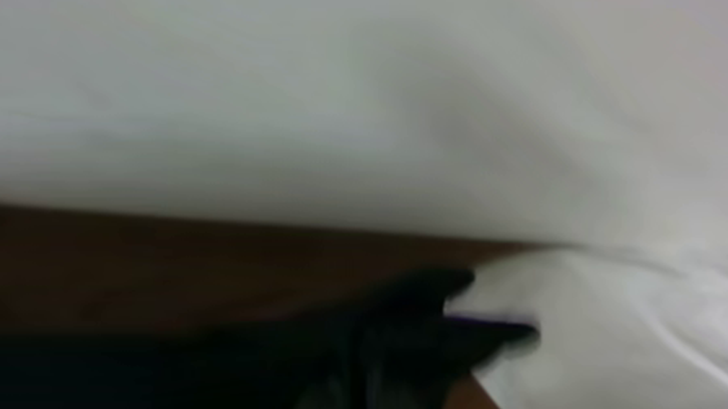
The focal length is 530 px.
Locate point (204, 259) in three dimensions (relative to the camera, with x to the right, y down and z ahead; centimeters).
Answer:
(-15.4, 5.3, 50.9)

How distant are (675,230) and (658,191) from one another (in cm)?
6.9

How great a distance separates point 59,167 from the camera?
0.48m

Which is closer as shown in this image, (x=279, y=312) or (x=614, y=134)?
(x=614, y=134)

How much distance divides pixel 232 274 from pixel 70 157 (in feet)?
0.58

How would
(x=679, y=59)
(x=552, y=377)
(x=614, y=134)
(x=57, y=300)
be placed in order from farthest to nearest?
(x=57, y=300) > (x=552, y=377) > (x=614, y=134) > (x=679, y=59)

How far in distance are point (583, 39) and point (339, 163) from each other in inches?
8.28

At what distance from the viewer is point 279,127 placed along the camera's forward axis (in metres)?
0.42

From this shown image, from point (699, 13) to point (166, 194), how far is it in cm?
44.7

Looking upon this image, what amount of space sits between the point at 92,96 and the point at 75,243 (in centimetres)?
18.2

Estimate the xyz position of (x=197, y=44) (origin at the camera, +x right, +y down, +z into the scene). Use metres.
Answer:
(-0.112, -0.108, 0.354)

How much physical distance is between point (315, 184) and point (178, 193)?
13.7 centimetres

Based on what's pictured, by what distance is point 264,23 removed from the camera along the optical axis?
33.7 centimetres

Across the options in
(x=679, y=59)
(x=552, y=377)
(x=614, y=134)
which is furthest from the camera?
(x=552, y=377)

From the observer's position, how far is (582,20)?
32.1 cm

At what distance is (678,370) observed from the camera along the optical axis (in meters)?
0.45

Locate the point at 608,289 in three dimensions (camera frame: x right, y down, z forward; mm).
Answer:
(227, 79, 494)

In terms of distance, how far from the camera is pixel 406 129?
41.0cm

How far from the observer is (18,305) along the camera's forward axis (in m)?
0.48

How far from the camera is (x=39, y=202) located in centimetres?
53.4

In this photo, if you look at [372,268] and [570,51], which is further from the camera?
[372,268]

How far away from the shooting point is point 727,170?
16.71 inches
